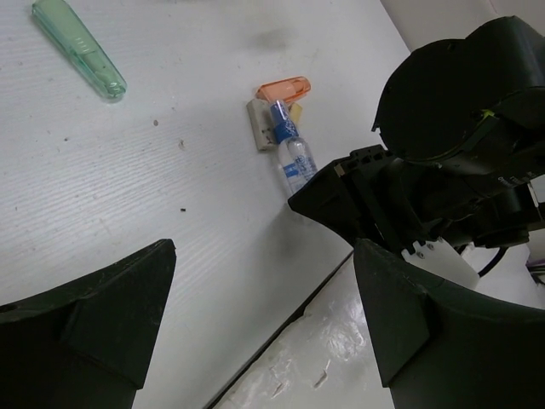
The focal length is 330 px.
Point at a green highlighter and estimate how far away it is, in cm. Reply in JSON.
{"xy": [55, 16], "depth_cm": 24.9}
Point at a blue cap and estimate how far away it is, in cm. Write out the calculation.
Position in the image: (284, 127)
Edges: (274, 102), (287, 138)
Size in the image = √((287 − 274)² + (138 − 102)²) = 38 px
Real size ≈ 3.9 cm
Depth = focal length × real size ÷ size in the image = 330 × 3.9 ÷ 38 = 33.9 cm
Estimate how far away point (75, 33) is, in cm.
25.4
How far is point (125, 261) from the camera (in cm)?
11.5
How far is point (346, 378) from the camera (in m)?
0.317
